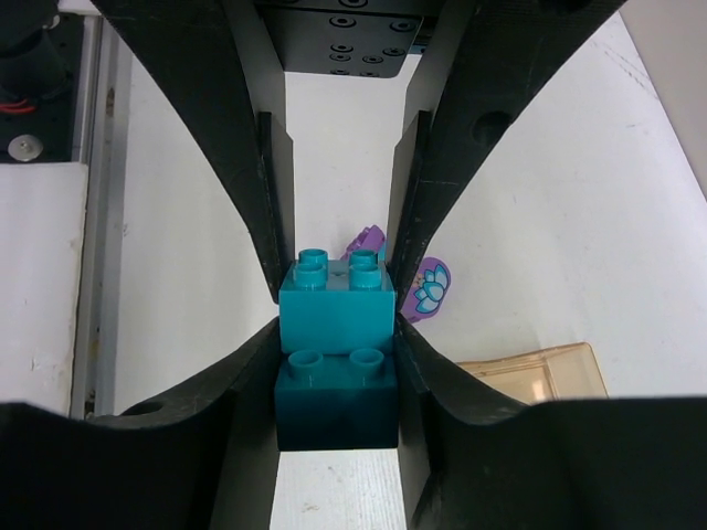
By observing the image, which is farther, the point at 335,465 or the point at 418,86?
the point at 335,465

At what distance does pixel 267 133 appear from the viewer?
0.102m

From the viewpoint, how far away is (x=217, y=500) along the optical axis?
0.220ft

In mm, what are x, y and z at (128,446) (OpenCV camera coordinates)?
(-24, 19, 45)

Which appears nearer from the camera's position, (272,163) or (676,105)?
(272,163)

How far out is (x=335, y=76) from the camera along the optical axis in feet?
1.731

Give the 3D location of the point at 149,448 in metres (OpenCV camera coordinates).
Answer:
(-0.022, 0.020, 0.047)

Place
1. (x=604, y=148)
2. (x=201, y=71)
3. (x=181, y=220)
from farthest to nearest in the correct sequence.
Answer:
(x=604, y=148) > (x=181, y=220) > (x=201, y=71)

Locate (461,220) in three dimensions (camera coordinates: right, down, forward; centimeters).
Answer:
(11.7, -5.3, 48.4)

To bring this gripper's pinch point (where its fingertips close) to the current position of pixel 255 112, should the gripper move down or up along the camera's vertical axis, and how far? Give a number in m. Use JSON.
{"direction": "up", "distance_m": 0.053}

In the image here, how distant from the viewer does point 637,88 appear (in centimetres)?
60.7

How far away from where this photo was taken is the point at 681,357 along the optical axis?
467 millimetres

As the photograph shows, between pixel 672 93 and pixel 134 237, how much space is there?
0.702 metres

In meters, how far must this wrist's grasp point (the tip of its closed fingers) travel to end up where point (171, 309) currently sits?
0.301

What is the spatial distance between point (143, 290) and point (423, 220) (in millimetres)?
357

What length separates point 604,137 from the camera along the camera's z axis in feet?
1.850

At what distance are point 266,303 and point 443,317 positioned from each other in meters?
0.175

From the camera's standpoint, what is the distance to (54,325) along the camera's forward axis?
0.377m

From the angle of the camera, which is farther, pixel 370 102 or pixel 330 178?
pixel 370 102

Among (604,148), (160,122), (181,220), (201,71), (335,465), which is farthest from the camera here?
(604,148)

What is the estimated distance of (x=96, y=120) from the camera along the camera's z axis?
1.516 feet

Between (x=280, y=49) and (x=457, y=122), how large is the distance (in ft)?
0.211

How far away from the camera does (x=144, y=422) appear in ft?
0.205

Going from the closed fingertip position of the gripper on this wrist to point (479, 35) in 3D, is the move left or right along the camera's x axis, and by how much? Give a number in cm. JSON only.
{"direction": "right", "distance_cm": 2.6}

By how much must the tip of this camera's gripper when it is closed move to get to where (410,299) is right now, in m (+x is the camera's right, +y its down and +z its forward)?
(0.056, 0.010, 0.255)

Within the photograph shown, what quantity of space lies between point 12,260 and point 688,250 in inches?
28.50
